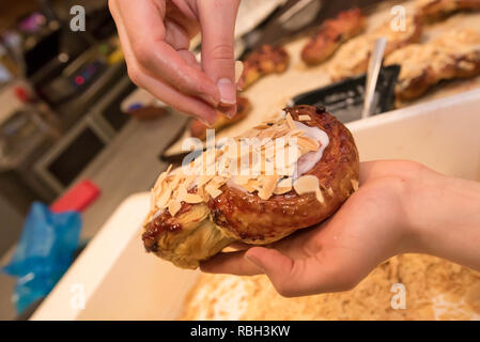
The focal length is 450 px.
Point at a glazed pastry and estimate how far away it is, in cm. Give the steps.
Location: (253, 187)
Endpoints: (144, 238), (354, 142)
Size in pixels = sqrt((354 - 144)^2 + (238 - 142)^2) = 231 px
Physical size: about 17.2 cm
Depth = focal length * physical size / size in pixels = 450 * 17.2 / 231 = 33.5 cm
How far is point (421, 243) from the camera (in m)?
0.348
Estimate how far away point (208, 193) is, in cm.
34.1
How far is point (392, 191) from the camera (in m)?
0.336
